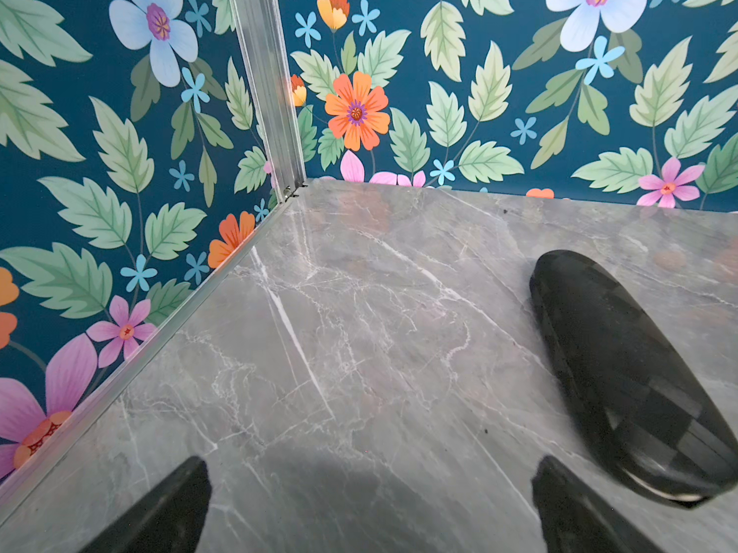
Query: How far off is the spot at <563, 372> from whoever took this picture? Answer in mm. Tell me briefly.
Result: It's 211mm away.
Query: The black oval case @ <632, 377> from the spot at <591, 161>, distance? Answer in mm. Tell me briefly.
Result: Roughly 292mm in a straight line.
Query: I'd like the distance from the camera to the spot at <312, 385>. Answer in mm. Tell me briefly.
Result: About 219mm.
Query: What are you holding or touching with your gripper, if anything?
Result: Nothing that can be seen
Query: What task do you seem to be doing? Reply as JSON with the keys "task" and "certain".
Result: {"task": "possibly reaching for the dark rounded object on the marble-patterned surface", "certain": false}
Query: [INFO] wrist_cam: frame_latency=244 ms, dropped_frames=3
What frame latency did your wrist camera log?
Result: 244 ms
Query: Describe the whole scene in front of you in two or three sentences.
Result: A grey marble-patterned surface meets two dark blue walls covered in colourful flowers and leaves, with a clear strip running up the corner. On the right of the surface lies a dark, elongated, rounded object with a checkered pattern. Two blurry dark gripper fingers show at the bottom edge.
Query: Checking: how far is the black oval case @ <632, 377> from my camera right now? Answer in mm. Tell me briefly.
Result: It's about 166mm away.
